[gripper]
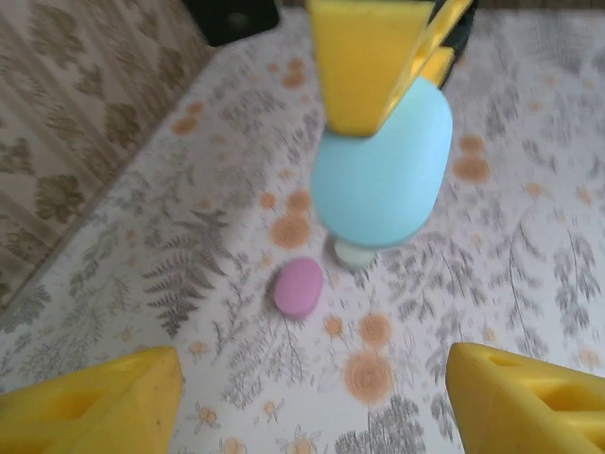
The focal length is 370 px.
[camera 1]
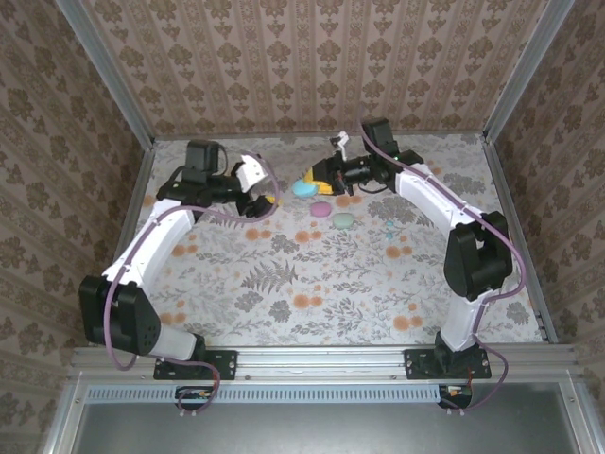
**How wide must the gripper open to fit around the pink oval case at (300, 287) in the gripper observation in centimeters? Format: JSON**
{"result_cm": 4.3}

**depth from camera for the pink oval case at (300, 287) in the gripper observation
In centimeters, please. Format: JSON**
{"result_cm": 34.6}

